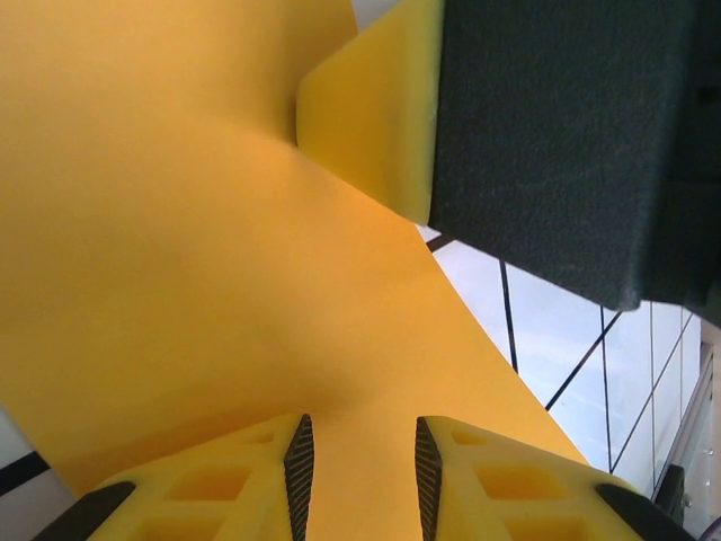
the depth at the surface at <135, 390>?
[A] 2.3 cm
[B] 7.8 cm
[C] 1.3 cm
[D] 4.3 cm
[B] 7.8 cm
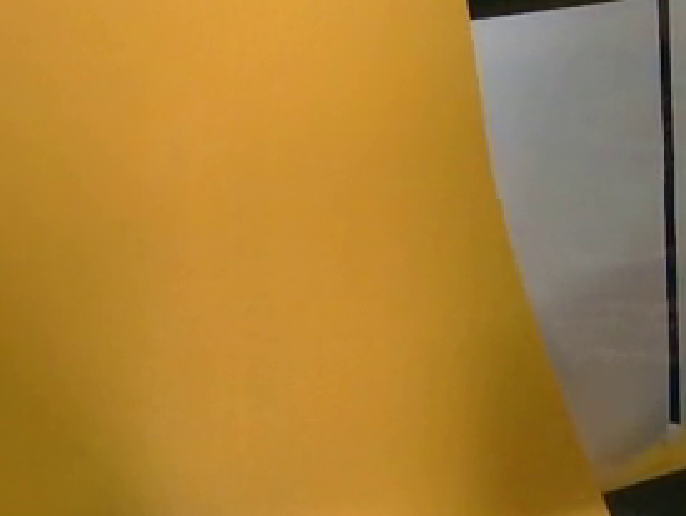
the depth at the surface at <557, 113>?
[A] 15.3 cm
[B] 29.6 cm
[A] 15.3 cm
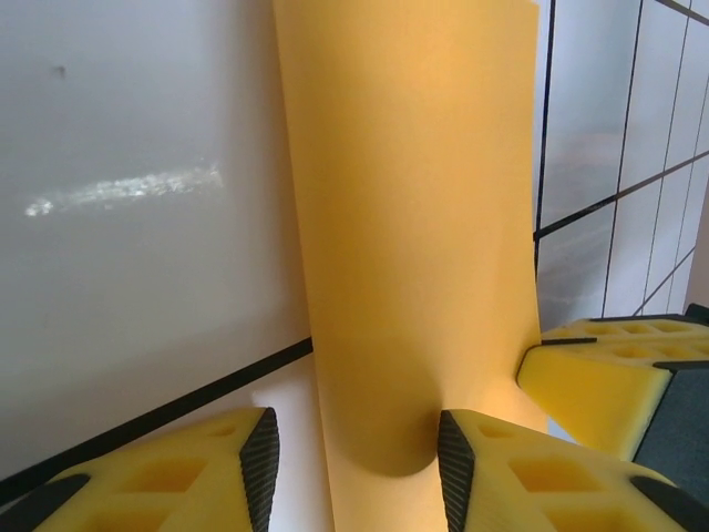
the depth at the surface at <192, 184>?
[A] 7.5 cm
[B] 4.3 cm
[A] 7.5 cm
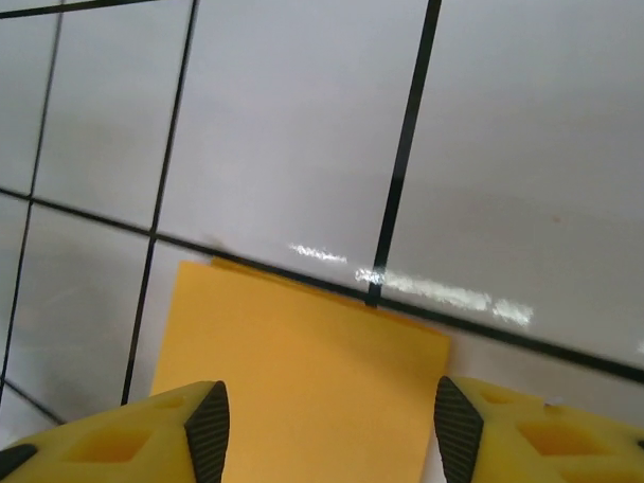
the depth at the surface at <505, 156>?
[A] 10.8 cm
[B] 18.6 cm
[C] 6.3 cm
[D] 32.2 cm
[A] 10.8 cm
